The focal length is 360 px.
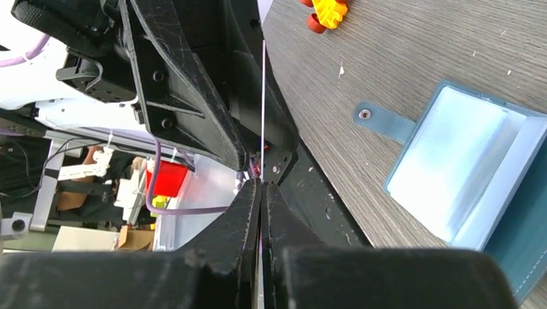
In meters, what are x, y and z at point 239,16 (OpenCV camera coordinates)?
(-0.021, -0.082, 0.211)

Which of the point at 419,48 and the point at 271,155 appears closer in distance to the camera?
the point at 419,48

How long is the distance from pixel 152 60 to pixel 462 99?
21.3 cm

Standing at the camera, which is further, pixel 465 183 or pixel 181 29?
pixel 465 183

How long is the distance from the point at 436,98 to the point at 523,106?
0.206 ft

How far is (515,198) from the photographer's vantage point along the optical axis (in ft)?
0.648

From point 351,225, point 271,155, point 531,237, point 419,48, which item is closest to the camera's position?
point 531,237

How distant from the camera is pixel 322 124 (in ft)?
1.410

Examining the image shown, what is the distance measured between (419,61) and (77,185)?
4.289 ft

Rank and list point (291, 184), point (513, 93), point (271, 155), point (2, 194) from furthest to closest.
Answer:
1. point (2, 194)
2. point (271, 155)
3. point (291, 184)
4. point (513, 93)

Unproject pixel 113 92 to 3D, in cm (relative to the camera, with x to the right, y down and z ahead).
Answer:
(-14.8, -5.8, 32.8)

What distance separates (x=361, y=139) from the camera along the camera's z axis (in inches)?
14.25

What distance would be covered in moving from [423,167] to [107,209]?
1399 millimetres

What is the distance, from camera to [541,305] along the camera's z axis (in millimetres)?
202

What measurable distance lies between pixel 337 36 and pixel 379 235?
254 mm

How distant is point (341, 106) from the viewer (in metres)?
0.407

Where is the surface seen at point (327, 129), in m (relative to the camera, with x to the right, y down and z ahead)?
(0.063, -0.029, 0.418)

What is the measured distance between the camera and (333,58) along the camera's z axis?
440mm

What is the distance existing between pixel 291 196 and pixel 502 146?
26.4 cm

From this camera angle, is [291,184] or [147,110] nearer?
[147,110]

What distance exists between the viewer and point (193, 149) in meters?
0.205

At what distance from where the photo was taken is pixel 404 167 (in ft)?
0.955

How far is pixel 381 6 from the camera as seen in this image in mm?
382
